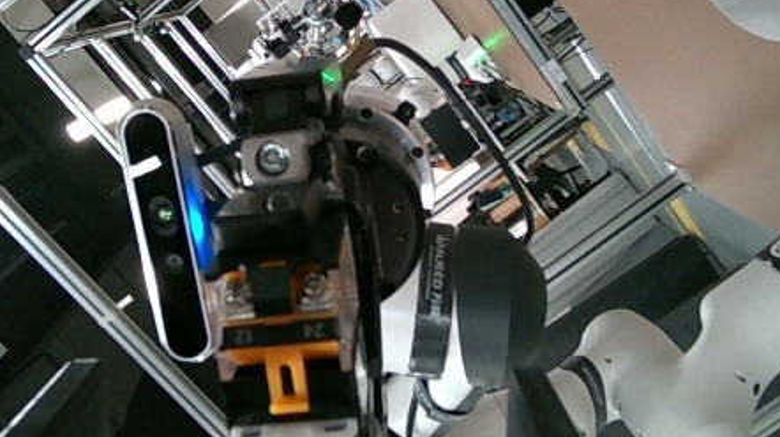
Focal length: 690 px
Input: Vertical offset of the switch located at x=292, y=325 w.r.t. gripper axis, tool frame. Tell me briefly.
Output: I'd say 0.8 cm up.
Input: What's the distance to the switch located at x=292, y=325 from the camera position? Tell me briefly.
Output: I'd say 17.9 cm.
Input: how far is the switch located at x=292, y=325 off the gripper centerline, left or right? Tell me briefly.
Output: Best guess: 0.6 cm left.
